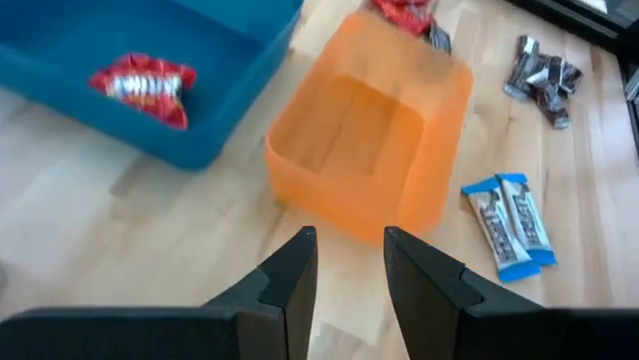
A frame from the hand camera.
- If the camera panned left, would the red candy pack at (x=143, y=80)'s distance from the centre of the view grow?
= no
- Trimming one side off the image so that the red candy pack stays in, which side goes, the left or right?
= right
